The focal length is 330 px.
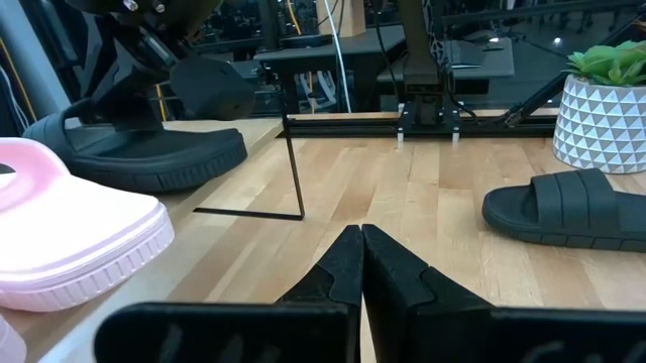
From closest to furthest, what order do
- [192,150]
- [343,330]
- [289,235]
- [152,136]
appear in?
[343,330], [192,150], [152,136], [289,235]

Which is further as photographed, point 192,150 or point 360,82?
point 360,82

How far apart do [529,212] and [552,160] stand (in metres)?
0.24

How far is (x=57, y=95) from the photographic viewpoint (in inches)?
148.45

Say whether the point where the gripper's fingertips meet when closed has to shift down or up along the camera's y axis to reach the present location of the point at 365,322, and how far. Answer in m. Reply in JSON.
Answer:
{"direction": "down", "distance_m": 0.110}

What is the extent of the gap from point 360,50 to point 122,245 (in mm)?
996

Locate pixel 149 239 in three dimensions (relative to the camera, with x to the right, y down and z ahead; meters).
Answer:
(-0.093, 0.029, 0.171)

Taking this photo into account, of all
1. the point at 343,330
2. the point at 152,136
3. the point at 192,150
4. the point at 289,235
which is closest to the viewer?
the point at 343,330

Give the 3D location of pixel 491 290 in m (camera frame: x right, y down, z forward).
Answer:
(0.164, 0.105, 0.321)

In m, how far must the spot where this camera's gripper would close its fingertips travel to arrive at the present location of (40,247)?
0.16

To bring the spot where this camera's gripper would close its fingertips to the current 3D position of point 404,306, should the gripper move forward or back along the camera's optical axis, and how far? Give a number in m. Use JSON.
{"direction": "back", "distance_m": 0.048}

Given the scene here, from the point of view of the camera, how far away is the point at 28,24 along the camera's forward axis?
3.48 metres

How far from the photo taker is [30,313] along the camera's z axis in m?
0.15

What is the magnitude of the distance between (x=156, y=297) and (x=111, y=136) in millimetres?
185

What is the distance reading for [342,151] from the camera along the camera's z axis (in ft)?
2.24

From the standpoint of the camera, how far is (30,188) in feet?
0.73

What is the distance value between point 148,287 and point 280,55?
1.00 m

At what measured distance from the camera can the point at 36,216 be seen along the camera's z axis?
18.8 cm

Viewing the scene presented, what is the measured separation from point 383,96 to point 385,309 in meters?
1.07

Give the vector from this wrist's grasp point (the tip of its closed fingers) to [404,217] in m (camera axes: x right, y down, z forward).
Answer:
(0.098, 0.025, 0.340)

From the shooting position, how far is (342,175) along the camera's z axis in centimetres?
58.3

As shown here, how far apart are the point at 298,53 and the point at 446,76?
0.68 m

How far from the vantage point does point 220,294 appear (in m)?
0.36

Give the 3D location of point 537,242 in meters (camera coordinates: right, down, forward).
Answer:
(0.242, 0.066, 0.370)

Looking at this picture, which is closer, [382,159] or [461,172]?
[461,172]

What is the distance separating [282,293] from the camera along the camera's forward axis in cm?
35.2
